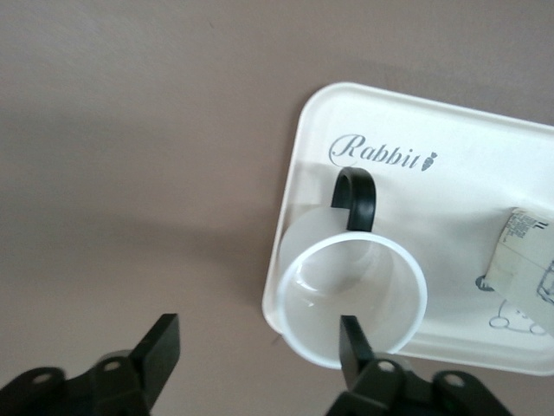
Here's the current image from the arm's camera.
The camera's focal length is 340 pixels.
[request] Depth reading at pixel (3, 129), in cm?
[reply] Approximately 26.0 cm.
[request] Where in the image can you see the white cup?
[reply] (354, 300)
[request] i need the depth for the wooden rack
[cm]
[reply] This image doesn't seem to have a wooden rack in it.
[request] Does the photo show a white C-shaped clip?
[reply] No.
